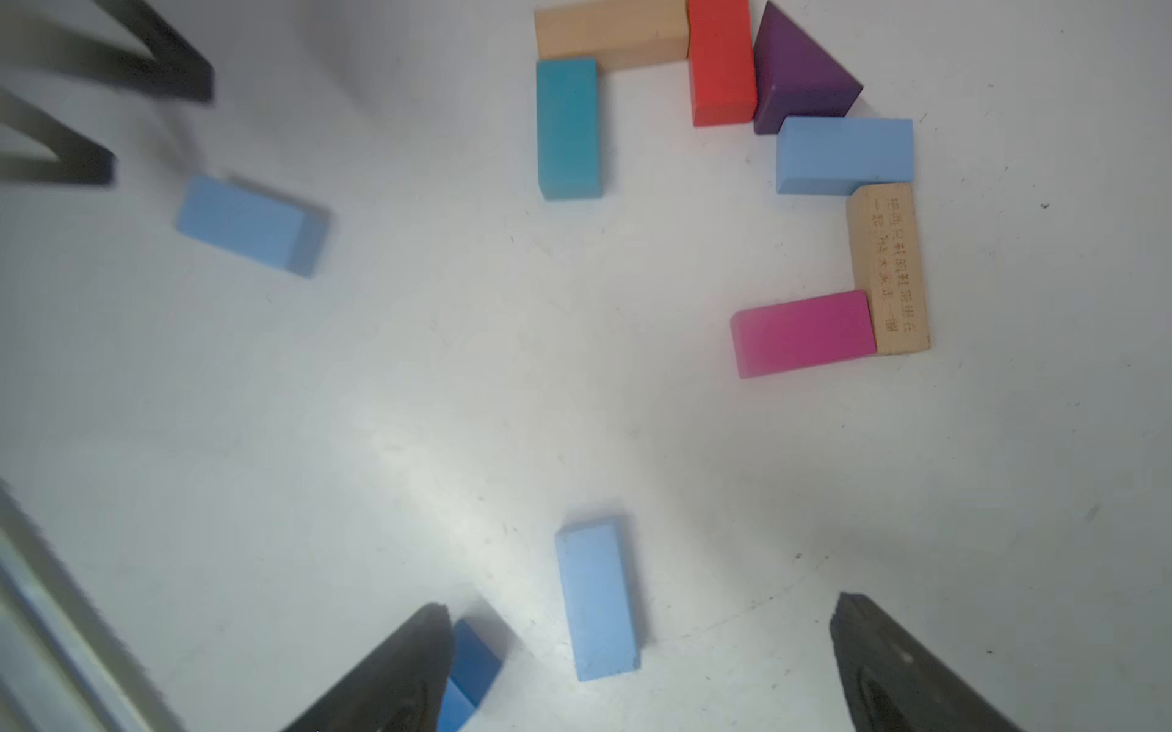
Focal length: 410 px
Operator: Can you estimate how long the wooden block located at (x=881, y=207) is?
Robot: about 7.1 centimetres
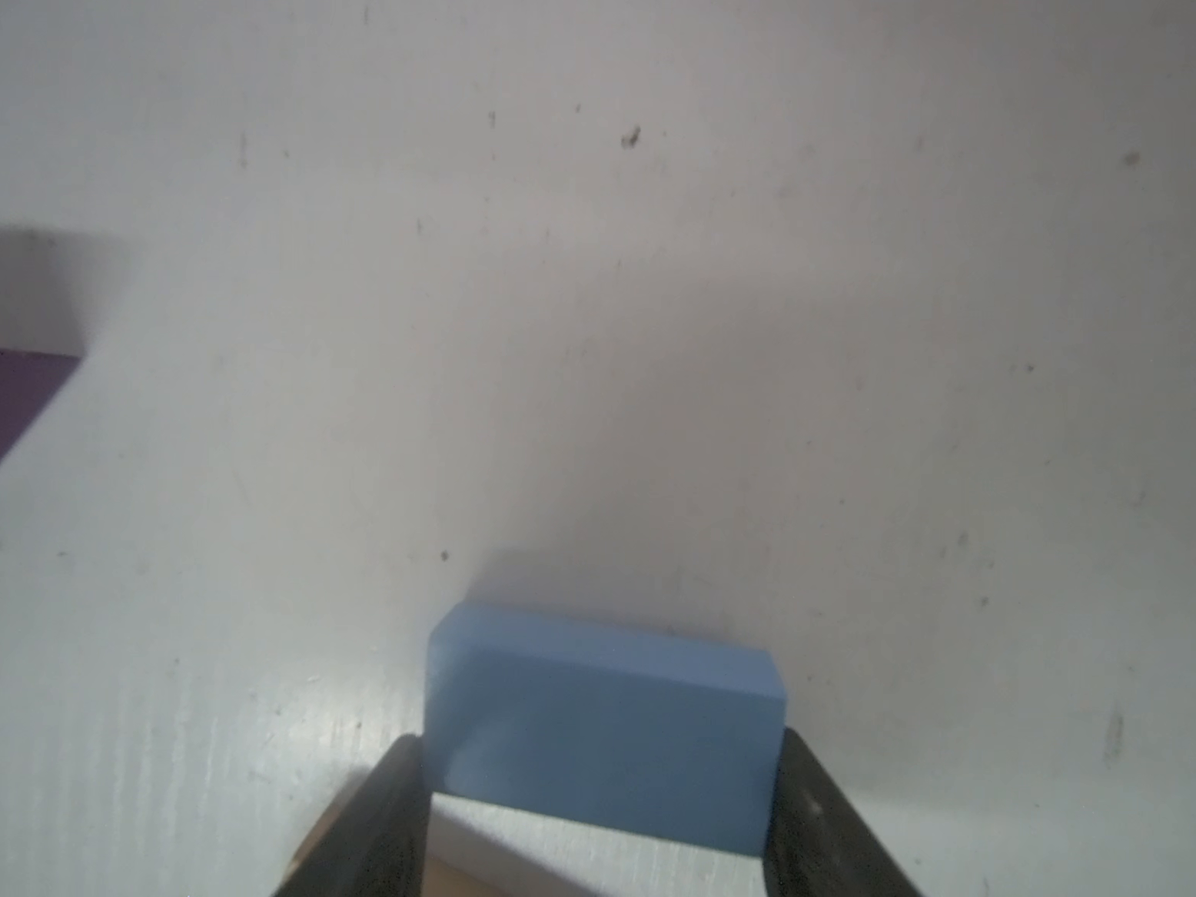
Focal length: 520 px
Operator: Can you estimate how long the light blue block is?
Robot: about 5.5 centimetres
